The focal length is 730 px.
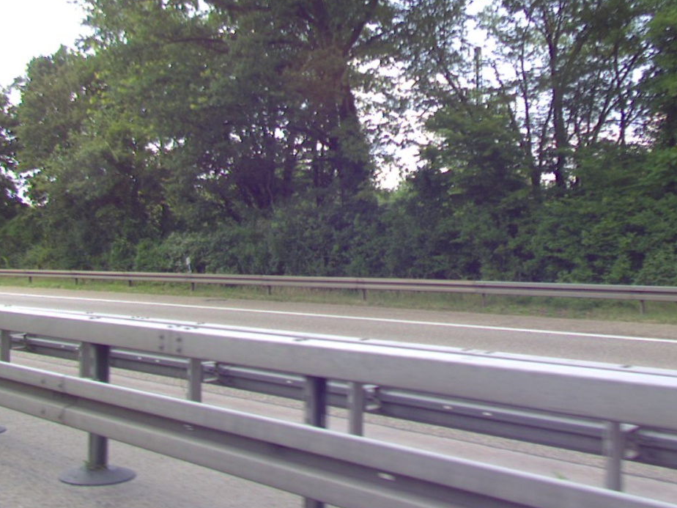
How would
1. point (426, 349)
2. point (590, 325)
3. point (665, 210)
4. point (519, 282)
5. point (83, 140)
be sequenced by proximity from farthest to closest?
point (83, 140) > point (519, 282) > point (665, 210) > point (590, 325) > point (426, 349)

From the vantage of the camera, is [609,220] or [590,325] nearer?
[590,325]

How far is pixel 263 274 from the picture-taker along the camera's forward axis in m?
28.1

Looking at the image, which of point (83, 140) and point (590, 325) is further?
point (83, 140)

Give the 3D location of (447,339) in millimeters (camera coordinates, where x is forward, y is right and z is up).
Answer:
(14331, 2138, -1614)

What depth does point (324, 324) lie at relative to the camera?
1772 cm

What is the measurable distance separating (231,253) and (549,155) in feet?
44.5

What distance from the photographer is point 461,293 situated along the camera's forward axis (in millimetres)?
18962

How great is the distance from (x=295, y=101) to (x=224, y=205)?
38.6ft

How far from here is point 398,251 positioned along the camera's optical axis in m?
23.6

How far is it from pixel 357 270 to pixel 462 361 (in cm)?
1260

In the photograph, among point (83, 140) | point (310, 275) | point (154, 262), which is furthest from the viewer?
point (83, 140)

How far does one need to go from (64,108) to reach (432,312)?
28.4 meters

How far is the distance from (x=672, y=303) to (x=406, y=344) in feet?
19.9

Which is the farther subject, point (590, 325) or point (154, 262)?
point (154, 262)

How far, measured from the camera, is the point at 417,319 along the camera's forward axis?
18247 millimetres

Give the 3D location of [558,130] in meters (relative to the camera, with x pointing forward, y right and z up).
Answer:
(28.19, 8.59, 4.67)

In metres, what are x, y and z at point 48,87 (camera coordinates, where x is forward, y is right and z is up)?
(39.17, -15.45, 8.65)

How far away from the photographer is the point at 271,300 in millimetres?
23935

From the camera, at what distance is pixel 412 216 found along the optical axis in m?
23.6

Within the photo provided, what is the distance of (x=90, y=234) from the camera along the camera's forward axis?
3503 cm

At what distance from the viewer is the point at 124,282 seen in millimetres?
29185

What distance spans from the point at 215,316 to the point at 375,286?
6183mm
